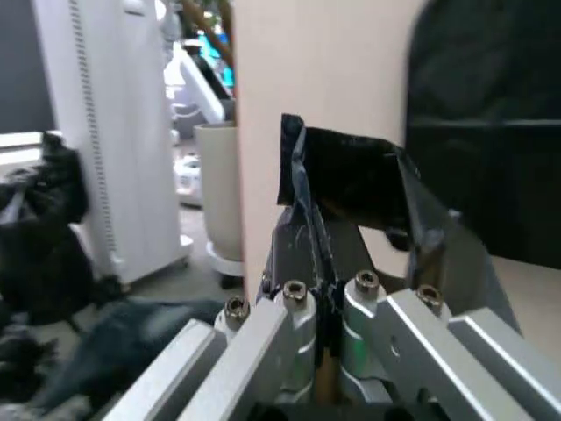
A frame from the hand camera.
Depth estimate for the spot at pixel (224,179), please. The depth is 1.051 m.
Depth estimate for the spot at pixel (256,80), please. The depth is 0.605 m.
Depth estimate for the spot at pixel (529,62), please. The depth is 0.296 m.
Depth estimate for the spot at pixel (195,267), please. The depth is 1.367 m.
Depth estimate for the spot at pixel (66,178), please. The depth is 1.049 m.
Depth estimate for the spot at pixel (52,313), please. The depth is 1.014 m.
